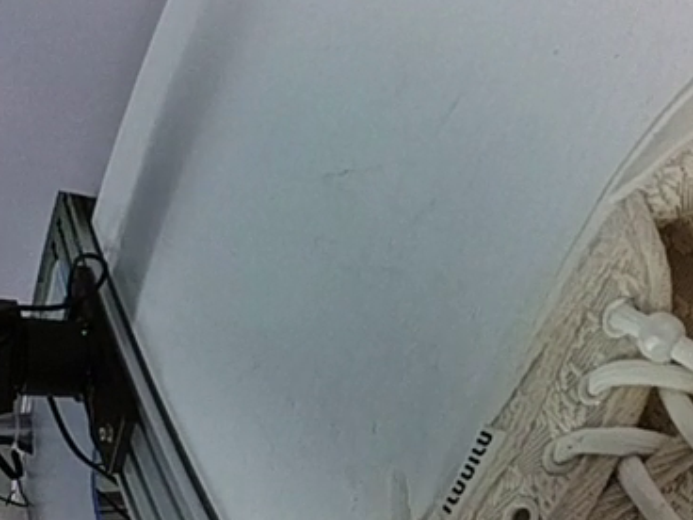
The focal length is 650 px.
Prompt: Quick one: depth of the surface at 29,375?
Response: 0.457 m.

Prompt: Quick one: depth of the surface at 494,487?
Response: 0.132 m.

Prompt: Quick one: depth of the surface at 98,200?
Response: 0.615 m.

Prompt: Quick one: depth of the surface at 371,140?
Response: 0.283 m.

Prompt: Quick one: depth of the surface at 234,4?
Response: 0.423 m.

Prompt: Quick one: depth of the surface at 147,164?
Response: 0.508 m.

